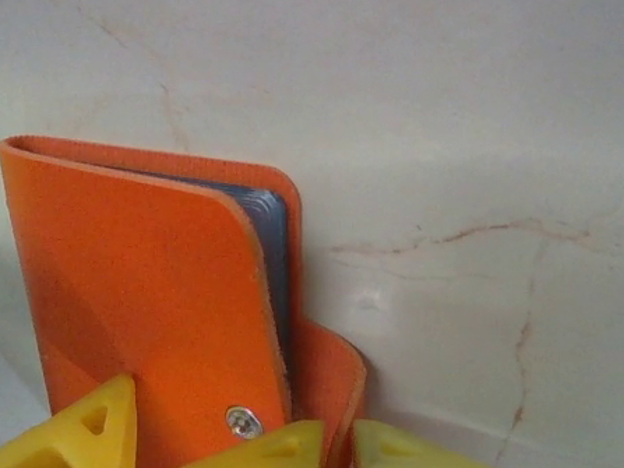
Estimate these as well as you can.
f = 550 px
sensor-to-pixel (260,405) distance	10.1 centimeters
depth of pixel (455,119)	8.4 centimeters
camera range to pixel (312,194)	10.0 centimeters
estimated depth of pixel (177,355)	10.8 centimeters
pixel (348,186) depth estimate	9.6 centimeters
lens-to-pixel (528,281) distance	8.6 centimeters
